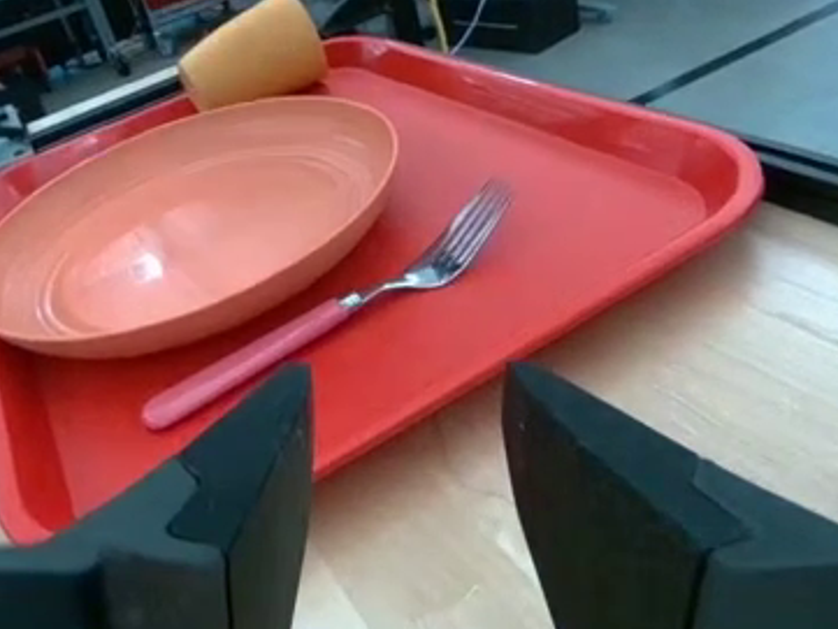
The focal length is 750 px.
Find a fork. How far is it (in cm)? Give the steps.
Location: (446, 261)
Edge pixels: (164, 428), (505, 210)
Size in the image = √((505 − 164)² + (428 − 210)²) = 405 px
True size ≈ 18.8 cm
Depth = focal length × true size / size in the image = 750 × 18.8 / 405 = 34.8 cm
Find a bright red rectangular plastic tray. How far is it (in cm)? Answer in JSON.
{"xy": [637, 182], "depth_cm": 37.3}
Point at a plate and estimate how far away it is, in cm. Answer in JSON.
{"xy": [182, 233], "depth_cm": 44.6}
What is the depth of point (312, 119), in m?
0.497
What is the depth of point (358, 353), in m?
0.318
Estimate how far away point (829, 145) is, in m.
1.882
